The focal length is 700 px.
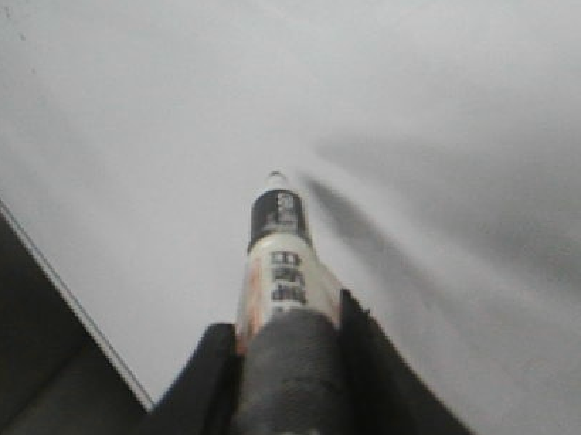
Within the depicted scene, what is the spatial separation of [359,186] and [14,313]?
100.2 centimetres

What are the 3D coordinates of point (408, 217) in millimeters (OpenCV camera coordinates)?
(34, 0, 203)

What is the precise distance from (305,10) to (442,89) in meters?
0.05

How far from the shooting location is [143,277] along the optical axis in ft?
1.31

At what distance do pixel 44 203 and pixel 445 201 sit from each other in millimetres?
378

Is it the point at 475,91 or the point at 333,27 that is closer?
the point at 475,91

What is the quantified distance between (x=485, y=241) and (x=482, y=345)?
0.112 feet

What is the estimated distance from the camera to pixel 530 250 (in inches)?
6.84

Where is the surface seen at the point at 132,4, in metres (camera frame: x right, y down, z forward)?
(-0.063, -0.084, 0.273)

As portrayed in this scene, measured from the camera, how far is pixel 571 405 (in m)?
0.18

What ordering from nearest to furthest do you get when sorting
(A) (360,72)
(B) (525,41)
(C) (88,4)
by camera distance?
(B) (525,41) < (A) (360,72) < (C) (88,4)

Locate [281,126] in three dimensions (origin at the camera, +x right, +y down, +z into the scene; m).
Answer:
(-0.003, -0.030, 0.231)

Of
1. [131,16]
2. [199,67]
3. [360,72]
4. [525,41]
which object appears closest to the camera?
[525,41]

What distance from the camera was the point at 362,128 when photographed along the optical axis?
20.2 cm

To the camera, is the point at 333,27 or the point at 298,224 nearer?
the point at 298,224

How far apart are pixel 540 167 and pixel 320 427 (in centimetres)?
10.3

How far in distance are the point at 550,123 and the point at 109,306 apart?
37.8cm

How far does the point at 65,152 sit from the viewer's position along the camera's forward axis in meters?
0.41

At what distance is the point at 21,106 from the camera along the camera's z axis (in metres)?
0.44

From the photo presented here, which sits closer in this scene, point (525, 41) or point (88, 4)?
point (525, 41)

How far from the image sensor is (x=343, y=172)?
0.22m

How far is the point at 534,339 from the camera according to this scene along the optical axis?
18.3cm

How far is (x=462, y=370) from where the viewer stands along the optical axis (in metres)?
0.21
